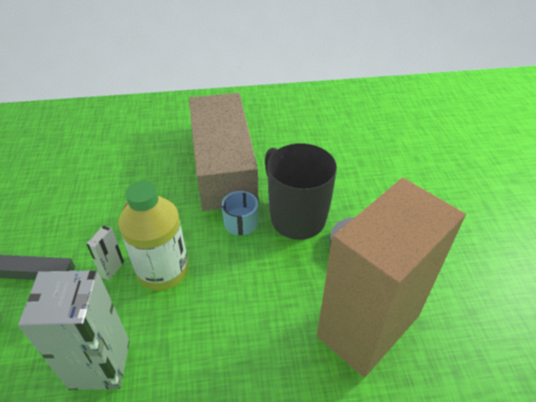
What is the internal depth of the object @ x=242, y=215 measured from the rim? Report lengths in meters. Roughly 0.027m
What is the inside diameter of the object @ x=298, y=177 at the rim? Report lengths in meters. Roughly 0.078m
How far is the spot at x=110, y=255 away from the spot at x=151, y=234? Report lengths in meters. Roughly 0.091m
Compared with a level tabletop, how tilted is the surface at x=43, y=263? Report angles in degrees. Roughly 0 deg
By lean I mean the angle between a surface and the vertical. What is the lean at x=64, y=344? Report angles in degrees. Roughly 0 deg
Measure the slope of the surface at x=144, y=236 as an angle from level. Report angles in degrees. Roughly 57 deg
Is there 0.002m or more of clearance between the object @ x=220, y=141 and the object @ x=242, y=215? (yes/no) Yes
